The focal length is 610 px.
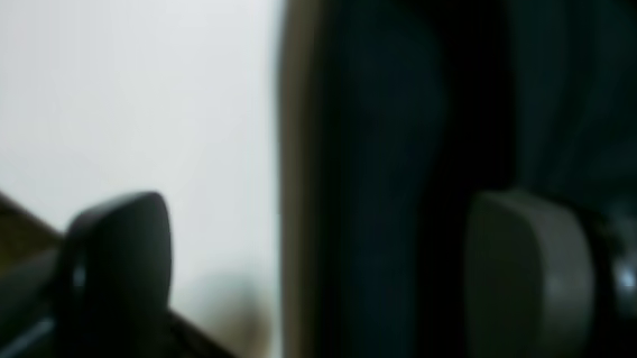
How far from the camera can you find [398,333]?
0.594 ft

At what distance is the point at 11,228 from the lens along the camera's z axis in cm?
84.8

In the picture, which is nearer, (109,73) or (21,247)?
(109,73)

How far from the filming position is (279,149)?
0.16 meters

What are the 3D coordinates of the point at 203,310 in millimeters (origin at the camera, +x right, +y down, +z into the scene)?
(-31, 36, 161)

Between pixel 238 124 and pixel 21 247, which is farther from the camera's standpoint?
pixel 21 247

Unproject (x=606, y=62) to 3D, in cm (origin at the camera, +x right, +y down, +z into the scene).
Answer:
(9.2, -3.7, 20.1)

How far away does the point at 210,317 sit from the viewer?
0.16 meters

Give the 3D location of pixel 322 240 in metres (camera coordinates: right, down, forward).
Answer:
(0.001, 0.018, 0.171)

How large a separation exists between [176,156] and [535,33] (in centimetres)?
11.1

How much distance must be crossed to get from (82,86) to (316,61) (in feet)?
0.19

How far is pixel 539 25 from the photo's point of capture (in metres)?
0.19

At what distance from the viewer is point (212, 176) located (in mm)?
157

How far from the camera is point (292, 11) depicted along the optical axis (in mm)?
161

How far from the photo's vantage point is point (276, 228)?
0.545 ft

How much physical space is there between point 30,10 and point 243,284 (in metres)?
0.08

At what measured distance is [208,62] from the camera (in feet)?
0.50

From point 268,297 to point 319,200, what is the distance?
0.03 meters

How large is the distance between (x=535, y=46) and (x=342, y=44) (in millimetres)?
62

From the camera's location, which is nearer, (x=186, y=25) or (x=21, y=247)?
(x=186, y=25)

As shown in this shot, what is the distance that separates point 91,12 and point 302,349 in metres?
0.10
